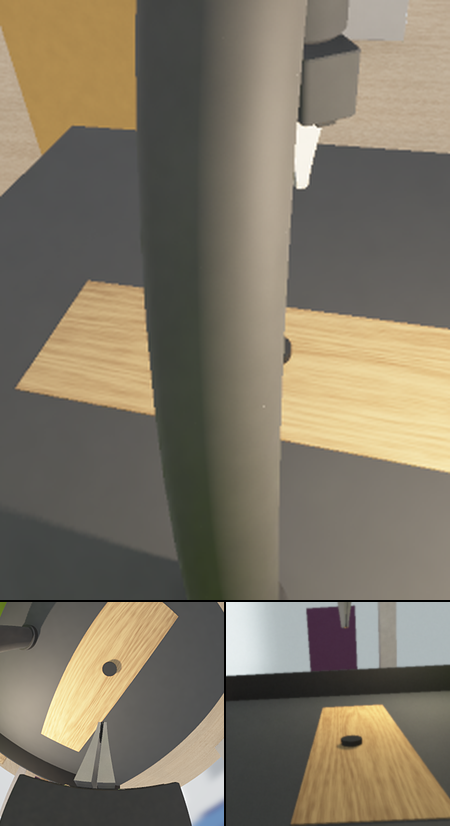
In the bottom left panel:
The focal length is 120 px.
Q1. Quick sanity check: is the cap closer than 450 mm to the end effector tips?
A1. yes

